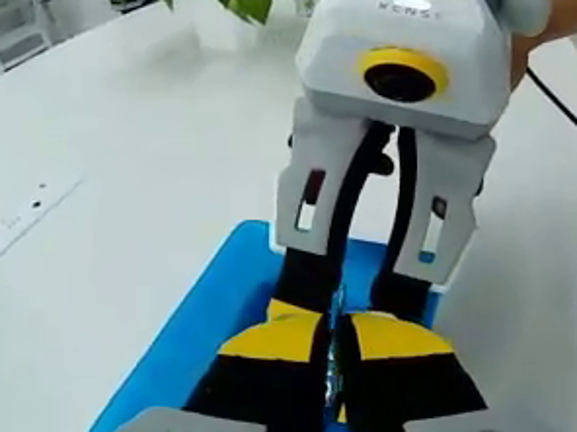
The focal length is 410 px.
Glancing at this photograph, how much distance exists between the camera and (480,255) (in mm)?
273

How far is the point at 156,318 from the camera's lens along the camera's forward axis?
26.5 centimetres

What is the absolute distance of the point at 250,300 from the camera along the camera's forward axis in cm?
25.9

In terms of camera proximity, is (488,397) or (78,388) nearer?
(488,397)

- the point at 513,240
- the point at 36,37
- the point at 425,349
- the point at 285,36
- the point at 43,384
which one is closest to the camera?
the point at 425,349

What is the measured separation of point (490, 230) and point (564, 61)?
45.3 centimetres

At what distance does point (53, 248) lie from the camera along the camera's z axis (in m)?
0.321

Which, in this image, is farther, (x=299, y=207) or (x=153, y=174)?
(x=153, y=174)

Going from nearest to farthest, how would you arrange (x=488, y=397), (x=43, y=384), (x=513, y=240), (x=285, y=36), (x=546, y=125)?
1. (x=488, y=397)
2. (x=43, y=384)
3. (x=513, y=240)
4. (x=546, y=125)
5. (x=285, y=36)

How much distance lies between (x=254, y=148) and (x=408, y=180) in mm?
273

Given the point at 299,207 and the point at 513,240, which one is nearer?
the point at 299,207

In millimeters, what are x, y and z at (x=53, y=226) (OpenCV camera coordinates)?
(-220, 21, 343)

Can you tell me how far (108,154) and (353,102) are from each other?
0.371 metres

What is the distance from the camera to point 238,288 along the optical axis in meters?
0.249

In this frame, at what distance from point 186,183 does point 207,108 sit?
16.3 cm

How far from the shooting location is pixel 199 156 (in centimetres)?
41.5

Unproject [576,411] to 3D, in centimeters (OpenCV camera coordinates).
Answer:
(15.1, 12.1, 17.0)

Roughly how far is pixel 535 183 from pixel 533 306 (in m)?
0.141

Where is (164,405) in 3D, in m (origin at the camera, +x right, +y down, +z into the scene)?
(-0.065, 0.101, 0.193)

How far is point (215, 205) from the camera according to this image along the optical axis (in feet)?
1.157

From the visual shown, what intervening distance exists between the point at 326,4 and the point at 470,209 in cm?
9.6

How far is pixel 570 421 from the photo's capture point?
0.549 ft

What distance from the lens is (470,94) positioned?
0.117 meters
